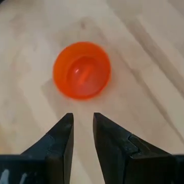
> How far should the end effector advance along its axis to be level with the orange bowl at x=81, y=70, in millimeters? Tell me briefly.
To be level with the orange bowl at x=81, y=70, the gripper must still advance 273 mm.
